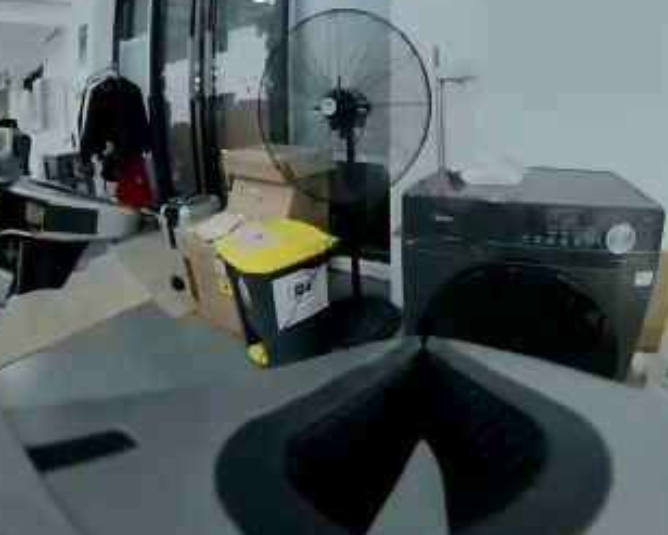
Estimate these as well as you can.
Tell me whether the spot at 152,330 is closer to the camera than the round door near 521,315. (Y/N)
N
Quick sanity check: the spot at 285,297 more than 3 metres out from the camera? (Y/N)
N
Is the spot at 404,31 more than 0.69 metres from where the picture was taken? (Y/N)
Y
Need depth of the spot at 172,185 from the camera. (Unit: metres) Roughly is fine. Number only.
3.2
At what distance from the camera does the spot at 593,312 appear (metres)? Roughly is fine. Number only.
0.6
